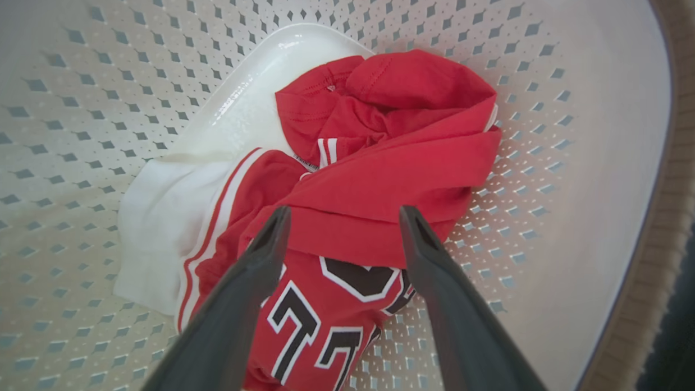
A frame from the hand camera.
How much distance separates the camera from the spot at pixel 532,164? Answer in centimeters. 14.7
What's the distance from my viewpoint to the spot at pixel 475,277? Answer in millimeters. 143
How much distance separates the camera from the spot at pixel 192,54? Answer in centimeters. 16.3
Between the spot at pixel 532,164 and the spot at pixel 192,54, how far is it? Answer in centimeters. 20.9
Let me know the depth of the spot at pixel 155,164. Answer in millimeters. 183
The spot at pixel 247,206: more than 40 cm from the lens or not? No
